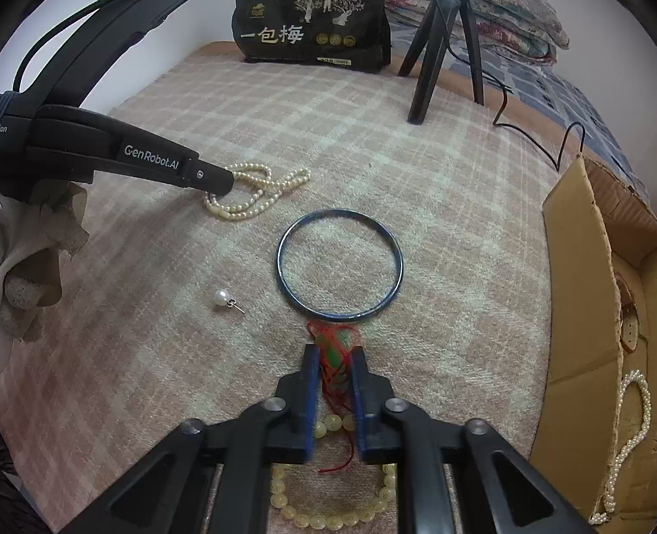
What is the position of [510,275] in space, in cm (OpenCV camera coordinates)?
(11.3, 0.4, 14.0)

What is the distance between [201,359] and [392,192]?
0.500 feet

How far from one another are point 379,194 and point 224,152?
132 millimetres

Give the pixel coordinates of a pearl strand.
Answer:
[630, 442]

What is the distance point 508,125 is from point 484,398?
28.9 cm

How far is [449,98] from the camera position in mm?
254

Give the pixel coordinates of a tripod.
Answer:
(441, 52)

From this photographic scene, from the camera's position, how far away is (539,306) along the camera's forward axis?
129 mm

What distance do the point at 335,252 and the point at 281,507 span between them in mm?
135

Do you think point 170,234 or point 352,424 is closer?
point 352,424

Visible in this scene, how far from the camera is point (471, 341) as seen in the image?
0.122 m

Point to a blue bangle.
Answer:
[339, 265]

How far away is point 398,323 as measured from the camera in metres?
0.129

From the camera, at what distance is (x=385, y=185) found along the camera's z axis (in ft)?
0.574

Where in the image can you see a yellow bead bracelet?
(332,519)

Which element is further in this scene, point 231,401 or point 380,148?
point 380,148

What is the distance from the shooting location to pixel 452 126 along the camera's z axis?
0.219 metres

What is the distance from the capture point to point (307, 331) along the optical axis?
5.05 inches

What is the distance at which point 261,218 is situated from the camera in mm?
163

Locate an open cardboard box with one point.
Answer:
(590,328)

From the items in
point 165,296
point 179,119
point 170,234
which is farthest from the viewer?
point 179,119

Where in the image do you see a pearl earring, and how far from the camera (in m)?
(223, 298), 0.133 m

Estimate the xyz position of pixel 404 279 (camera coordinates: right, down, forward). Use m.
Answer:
(0.041, 0.006, 0.141)
